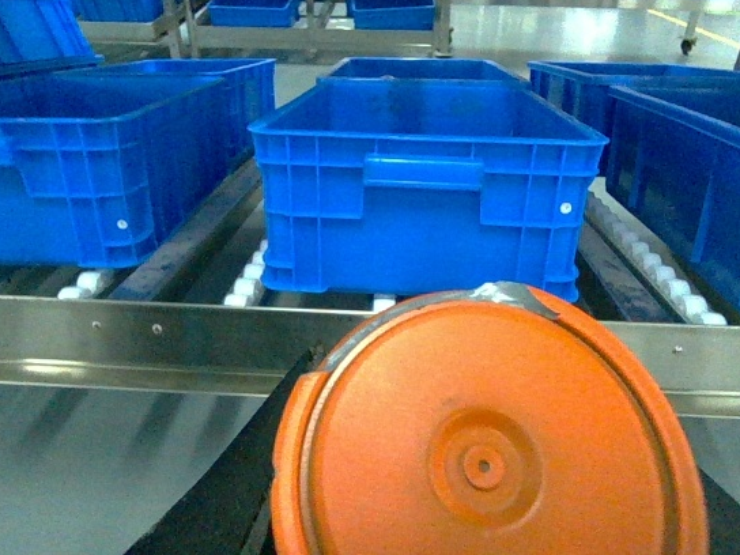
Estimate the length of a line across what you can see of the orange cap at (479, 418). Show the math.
Physical size ≈ 5.0 cm
Endpoints: (280, 418), (678, 418)
Size in pixels = 678 - 280 = 398 px
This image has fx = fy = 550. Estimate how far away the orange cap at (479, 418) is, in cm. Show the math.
Distance = focal length * physical size / size in pixels = 550 * 5.0 / 398 = 6.9 cm
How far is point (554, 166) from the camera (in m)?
0.474
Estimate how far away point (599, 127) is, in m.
0.910
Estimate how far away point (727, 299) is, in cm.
56.4
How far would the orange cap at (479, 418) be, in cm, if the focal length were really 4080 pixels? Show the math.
Distance = focal length * physical size / size in pixels = 4080 * 5.0 / 398 = 51.3 cm
